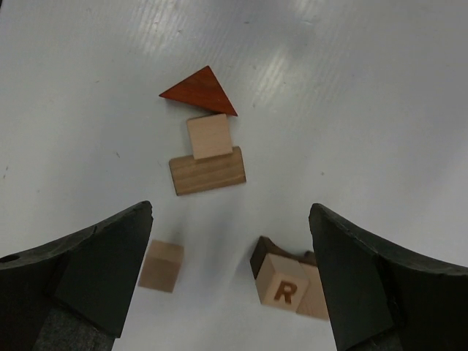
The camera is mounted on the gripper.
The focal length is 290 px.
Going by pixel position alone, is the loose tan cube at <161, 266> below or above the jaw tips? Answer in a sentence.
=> The loose tan cube at <161, 266> appears below the jaw tips in the picture.
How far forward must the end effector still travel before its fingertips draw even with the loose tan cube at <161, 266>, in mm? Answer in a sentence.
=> The fingertips would draw even with the loose tan cube at <161, 266> after a forward move of 11 mm.
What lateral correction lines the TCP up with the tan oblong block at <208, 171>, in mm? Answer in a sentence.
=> Relative to the jaws, the side-to-side position of the tan oblong block at <208, 171> is 21 mm to the left.
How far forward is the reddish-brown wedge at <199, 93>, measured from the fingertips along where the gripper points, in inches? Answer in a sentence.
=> The fingertips would draw even with the reddish-brown wedge at <199, 93> after a forward move of 3.7 in.
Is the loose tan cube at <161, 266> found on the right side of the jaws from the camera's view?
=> No
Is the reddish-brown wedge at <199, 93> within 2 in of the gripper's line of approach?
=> Yes
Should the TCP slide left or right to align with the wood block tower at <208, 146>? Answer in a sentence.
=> Aligning the TCP with the wood block tower at <208, 146> requires a shift to the left.
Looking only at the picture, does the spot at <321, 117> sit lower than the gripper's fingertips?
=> No.
